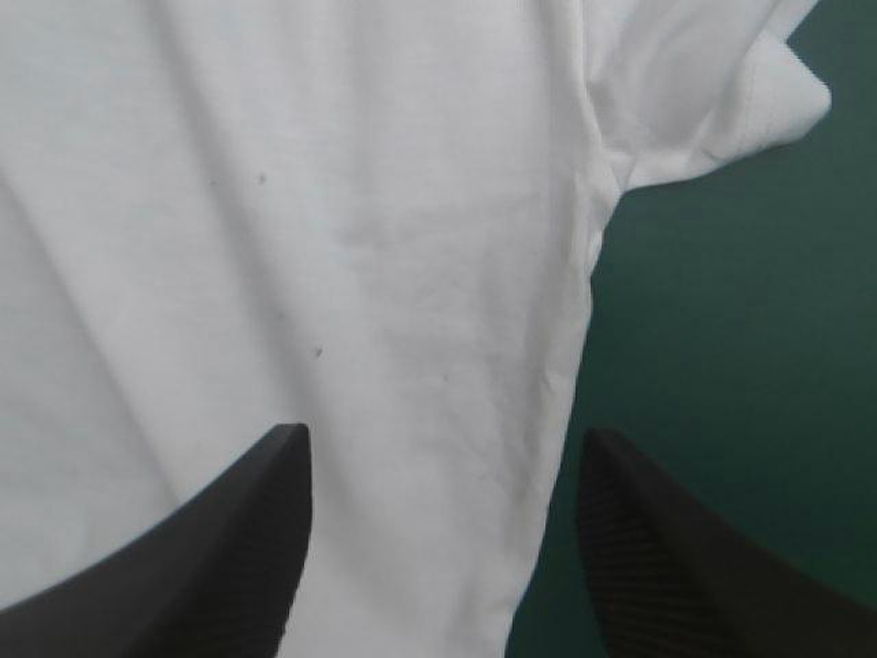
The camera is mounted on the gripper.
side shift to align with the T-shirt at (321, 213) - left by 37 millimeters
side shift to align with the sleeve - right by 73 millimeters
wrist image vertical delta from the tool axis to the sleeve - up by 61 millimeters
forward gap from the gripper tips along the approach axis to the sleeve - 100 millimeters
the T-shirt along-axis offset from the jaw tips - 99 millimeters
